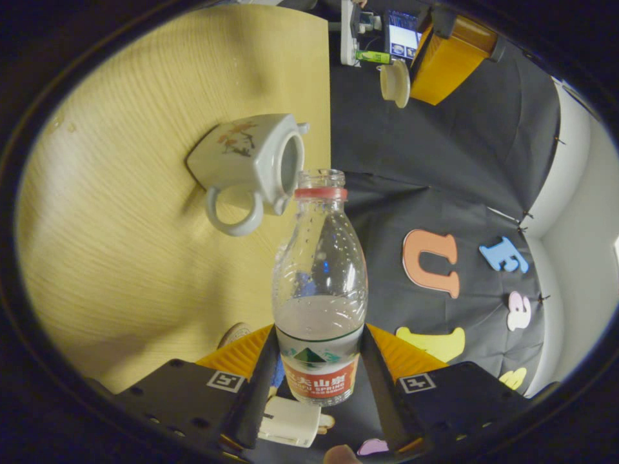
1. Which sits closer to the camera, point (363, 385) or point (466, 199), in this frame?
Point (363, 385).
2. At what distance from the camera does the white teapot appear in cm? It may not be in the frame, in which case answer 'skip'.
It's 8.0 centimetres away.
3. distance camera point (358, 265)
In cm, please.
The camera is 10.6 centimetres from point (358, 265).
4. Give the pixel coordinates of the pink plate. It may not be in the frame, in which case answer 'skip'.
skip
